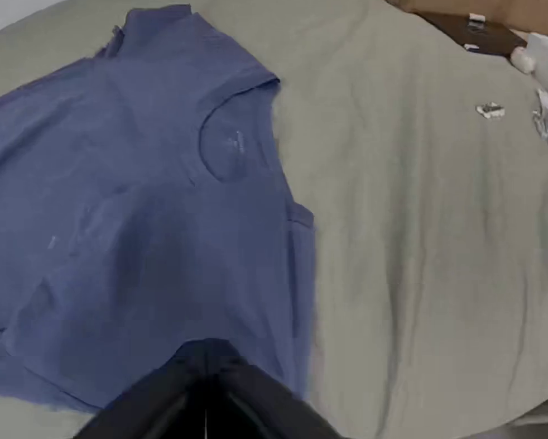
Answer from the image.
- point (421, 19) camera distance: 480 millimeters
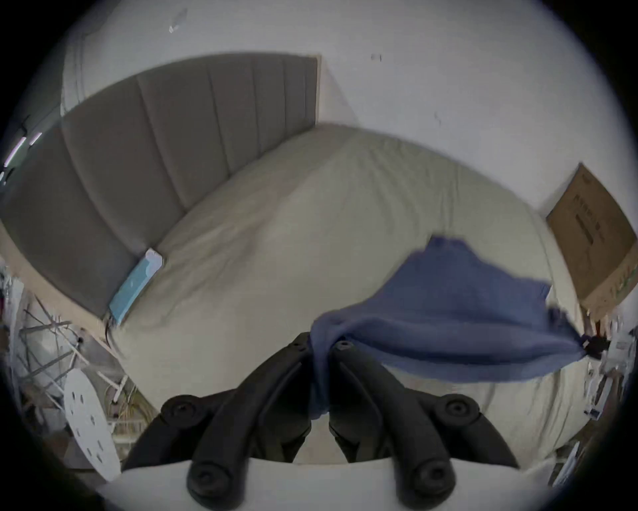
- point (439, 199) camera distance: 433 millimeters
